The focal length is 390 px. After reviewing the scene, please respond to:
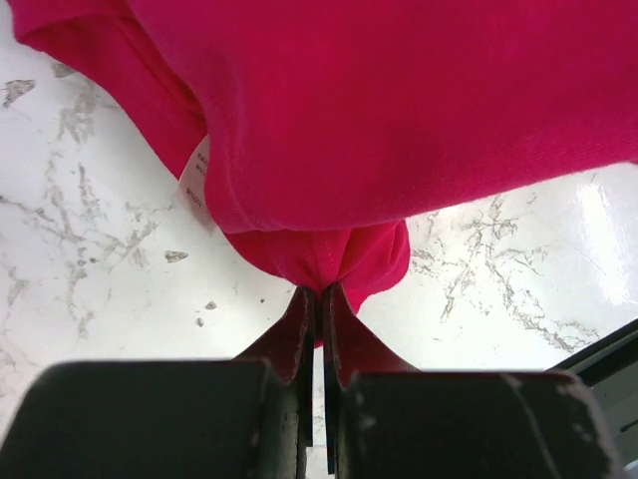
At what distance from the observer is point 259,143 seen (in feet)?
0.429

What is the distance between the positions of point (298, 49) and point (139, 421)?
128mm

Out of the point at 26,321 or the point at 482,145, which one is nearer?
the point at 482,145

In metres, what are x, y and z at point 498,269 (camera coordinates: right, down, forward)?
(0.103, 0.017, 0.230)

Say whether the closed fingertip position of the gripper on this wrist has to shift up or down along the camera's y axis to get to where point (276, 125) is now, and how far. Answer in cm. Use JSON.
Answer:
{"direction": "up", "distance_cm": 5.7}

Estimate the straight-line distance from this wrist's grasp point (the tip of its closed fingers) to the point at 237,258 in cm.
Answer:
6.6

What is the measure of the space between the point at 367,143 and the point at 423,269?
113mm

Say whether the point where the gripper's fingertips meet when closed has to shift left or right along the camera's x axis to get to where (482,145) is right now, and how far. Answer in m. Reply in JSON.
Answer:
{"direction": "right", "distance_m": 0.051}

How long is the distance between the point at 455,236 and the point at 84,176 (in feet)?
0.607

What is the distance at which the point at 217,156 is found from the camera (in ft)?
0.480

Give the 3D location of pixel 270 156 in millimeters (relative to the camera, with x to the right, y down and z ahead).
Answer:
(-18, -28, 130)

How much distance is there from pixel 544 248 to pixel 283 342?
0.200 meters

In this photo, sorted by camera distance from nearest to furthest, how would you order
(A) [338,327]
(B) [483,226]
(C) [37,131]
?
(A) [338,327]
(C) [37,131]
(B) [483,226]

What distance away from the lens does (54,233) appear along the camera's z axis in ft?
0.582

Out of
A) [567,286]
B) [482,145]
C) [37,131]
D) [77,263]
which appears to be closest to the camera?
[482,145]

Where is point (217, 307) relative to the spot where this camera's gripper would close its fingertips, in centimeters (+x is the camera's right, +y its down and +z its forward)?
(-5.5, 1.7, 5.9)

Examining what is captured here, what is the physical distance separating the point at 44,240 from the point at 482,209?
0.218 meters

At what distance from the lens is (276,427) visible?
46 mm

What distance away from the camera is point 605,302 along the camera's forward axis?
25.8 centimetres

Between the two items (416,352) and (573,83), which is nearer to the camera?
(573,83)

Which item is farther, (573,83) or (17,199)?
(17,199)

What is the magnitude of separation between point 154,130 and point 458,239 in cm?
16.2

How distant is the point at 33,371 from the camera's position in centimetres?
20.4

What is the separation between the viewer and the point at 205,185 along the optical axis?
153mm

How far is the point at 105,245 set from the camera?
0.604 ft

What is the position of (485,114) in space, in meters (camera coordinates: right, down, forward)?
(0.050, -0.039, 0.120)

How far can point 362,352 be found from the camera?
82mm
